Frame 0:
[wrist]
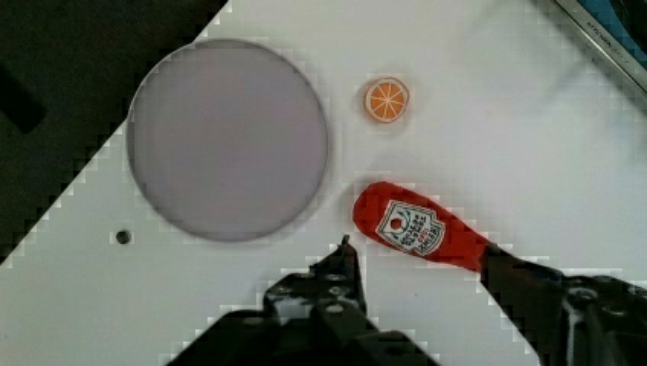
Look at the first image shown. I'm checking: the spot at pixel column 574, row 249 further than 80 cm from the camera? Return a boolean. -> false
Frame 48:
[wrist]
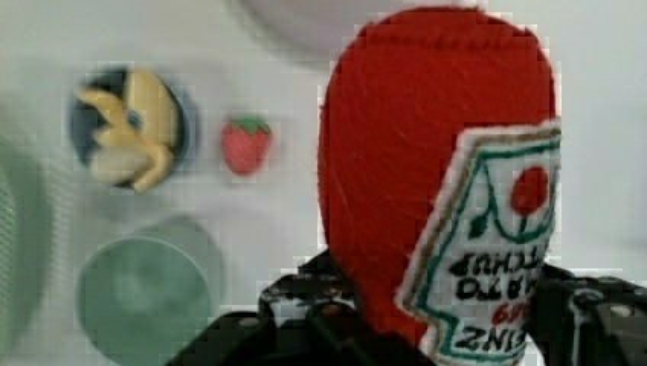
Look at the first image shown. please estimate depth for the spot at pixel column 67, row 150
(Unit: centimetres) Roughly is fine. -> 128
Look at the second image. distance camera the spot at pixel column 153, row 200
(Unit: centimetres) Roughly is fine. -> 45
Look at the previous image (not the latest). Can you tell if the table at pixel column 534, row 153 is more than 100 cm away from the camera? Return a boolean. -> false
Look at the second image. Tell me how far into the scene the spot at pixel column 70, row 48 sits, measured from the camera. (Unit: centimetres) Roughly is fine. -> 45
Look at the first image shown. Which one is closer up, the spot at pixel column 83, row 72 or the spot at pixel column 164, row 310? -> spot at pixel column 164, row 310
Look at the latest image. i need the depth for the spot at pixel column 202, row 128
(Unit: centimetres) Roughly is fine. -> 45
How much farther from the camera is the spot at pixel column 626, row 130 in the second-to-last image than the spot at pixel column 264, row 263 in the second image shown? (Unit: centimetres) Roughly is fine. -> 17
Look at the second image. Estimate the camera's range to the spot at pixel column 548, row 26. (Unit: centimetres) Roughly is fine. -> 45
